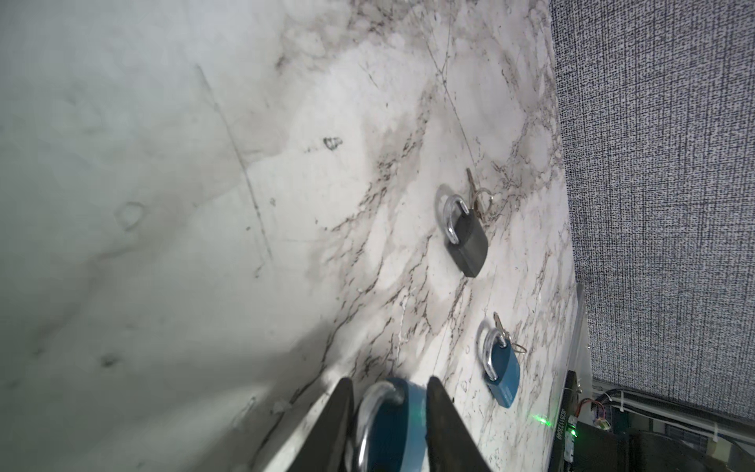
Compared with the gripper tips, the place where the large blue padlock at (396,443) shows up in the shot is lower.
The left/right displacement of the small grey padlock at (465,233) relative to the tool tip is 1.9 inches right.
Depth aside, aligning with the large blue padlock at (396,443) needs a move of 0.1 inches right and 0.6 inches down.
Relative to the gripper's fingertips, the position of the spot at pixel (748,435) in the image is lower.
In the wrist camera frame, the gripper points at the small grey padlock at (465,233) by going up.
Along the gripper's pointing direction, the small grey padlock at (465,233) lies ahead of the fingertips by 3.4 inches.
